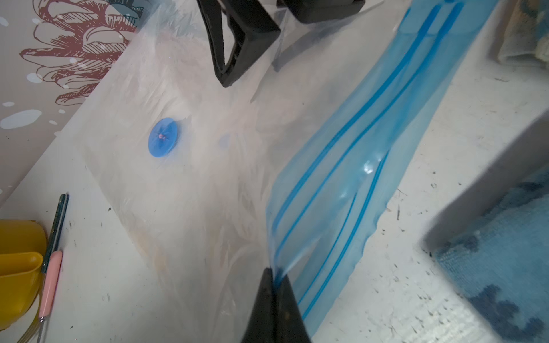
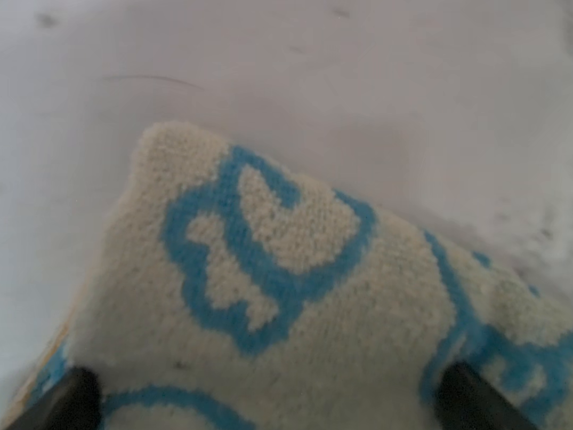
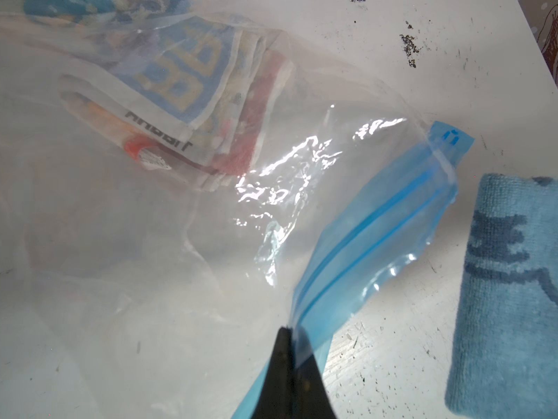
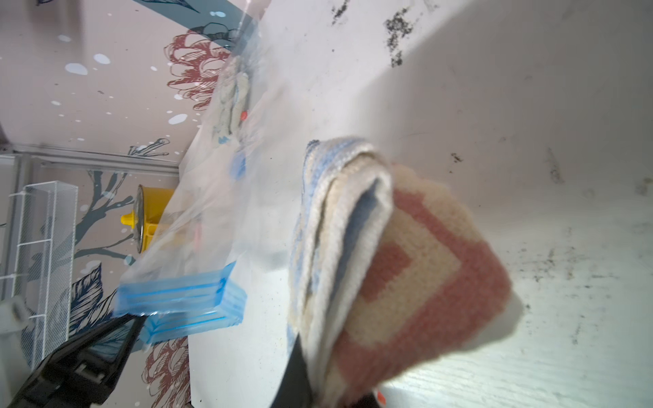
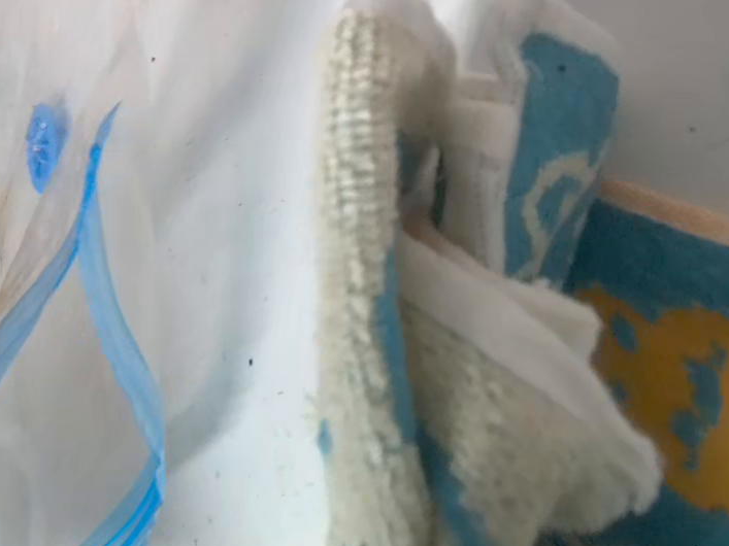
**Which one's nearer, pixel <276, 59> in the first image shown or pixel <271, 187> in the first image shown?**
Pixel <271, 187> in the first image shown

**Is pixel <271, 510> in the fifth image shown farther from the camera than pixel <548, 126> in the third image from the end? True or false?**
False

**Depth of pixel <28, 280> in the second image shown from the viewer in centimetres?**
9.6 cm

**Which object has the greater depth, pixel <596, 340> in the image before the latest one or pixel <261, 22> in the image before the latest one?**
Pixel <261, 22> in the image before the latest one

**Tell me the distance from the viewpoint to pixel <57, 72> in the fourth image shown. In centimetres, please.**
45.9 cm

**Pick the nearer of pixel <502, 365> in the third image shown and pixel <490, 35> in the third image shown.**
Pixel <502, 365> in the third image shown

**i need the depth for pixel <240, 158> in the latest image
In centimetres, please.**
28.7 cm

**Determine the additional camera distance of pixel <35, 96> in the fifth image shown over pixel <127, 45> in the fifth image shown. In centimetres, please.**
12.0 cm

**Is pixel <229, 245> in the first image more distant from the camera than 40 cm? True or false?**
False

